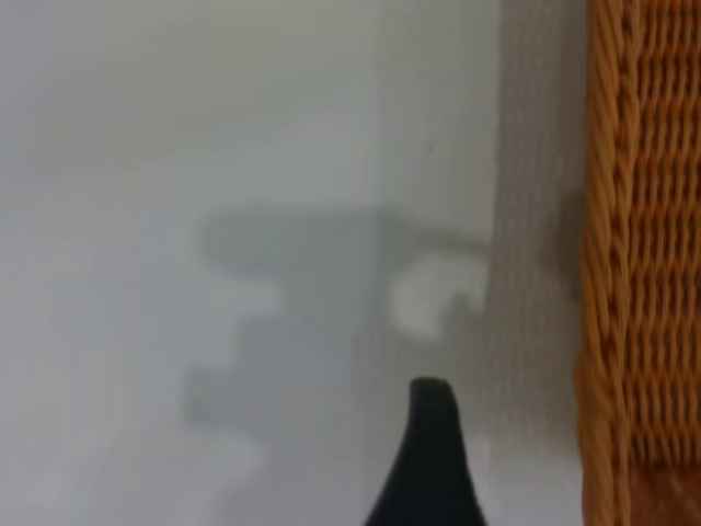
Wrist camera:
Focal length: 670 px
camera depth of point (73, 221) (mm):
310
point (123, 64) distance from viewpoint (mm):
314
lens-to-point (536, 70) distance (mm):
321
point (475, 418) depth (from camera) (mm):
313
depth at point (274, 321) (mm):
312
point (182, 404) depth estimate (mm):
308
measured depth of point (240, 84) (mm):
316
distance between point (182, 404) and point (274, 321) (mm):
56
